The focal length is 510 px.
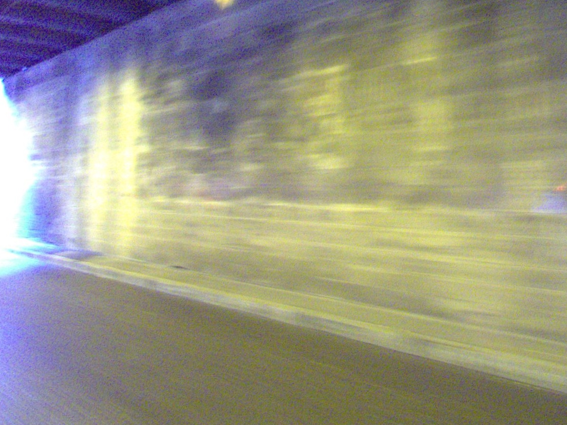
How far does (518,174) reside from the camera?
14.1 ft

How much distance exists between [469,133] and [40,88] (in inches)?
465

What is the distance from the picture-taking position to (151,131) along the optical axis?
9.15m

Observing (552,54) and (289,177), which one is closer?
(552,54)

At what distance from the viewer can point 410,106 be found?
16.8 ft

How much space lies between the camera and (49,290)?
12764 millimetres

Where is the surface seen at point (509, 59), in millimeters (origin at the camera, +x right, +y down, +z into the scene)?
(2041, -1338, 4361)

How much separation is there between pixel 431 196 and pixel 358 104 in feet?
4.53

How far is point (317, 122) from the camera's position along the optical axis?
6.16 m

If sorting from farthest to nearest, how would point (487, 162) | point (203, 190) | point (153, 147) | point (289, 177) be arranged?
1. point (153, 147)
2. point (203, 190)
3. point (289, 177)
4. point (487, 162)

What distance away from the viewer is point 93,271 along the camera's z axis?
9.46 m

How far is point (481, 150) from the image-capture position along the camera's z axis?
4.60 m

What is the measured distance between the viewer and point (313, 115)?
244 inches

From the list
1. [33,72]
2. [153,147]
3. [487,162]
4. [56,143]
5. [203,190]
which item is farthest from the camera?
[33,72]

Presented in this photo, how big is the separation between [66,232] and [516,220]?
33.6 ft

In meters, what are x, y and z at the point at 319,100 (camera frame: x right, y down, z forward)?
(0.45, -1.33, 6.12)

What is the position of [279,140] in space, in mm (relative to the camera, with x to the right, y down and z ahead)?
(-39, -926, 6672)

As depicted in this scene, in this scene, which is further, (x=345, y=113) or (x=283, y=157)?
(x=283, y=157)

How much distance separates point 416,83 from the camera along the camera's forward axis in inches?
200

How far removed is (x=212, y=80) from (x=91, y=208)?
4.66 meters

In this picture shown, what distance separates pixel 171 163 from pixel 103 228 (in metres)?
2.80

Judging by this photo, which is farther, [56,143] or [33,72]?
[33,72]

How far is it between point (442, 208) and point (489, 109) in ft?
3.34
